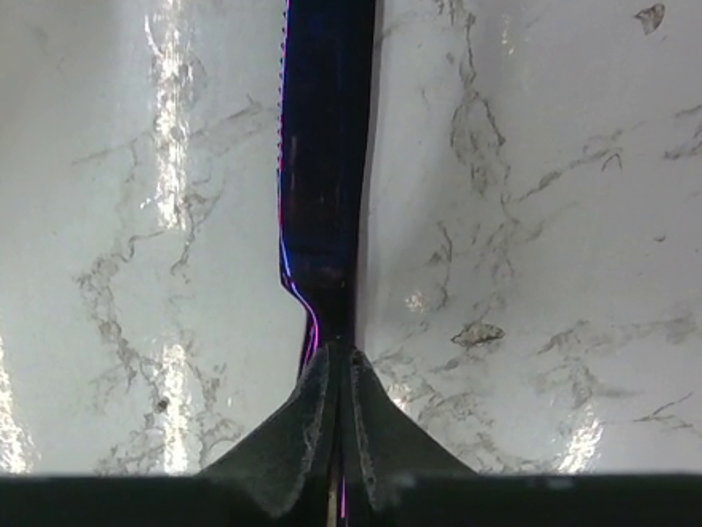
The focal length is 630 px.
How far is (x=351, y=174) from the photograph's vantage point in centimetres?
13.9

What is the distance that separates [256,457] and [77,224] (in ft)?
0.323

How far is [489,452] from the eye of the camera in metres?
0.184

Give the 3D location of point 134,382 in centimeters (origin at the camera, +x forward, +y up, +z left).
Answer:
(18.3, -3.5, 6.4)

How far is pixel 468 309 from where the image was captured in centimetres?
15.9

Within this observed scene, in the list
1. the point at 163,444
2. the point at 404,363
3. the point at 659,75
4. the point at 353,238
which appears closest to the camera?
the point at 659,75

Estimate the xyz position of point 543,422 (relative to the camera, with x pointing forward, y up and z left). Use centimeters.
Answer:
(17.6, -4.5, -5.5)

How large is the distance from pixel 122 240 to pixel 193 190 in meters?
0.025

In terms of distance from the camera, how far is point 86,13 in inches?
5.14

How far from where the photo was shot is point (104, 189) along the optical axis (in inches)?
5.94

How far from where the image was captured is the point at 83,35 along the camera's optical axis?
133 millimetres

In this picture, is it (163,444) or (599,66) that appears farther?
(163,444)

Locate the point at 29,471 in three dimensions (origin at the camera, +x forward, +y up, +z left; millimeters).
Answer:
(209, -71, 109)

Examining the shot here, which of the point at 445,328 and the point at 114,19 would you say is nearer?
the point at 114,19

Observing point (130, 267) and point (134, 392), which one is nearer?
point (130, 267)

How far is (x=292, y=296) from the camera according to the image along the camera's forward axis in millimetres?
161

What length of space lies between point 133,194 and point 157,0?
45mm

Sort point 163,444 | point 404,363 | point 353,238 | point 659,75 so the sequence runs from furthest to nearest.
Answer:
point 163,444 → point 404,363 → point 353,238 → point 659,75

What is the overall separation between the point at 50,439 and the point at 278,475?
0.153 m

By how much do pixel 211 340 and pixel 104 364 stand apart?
1.38 inches

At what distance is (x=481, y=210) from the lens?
145 millimetres

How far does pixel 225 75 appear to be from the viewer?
13.4 centimetres

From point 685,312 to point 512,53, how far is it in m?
0.079
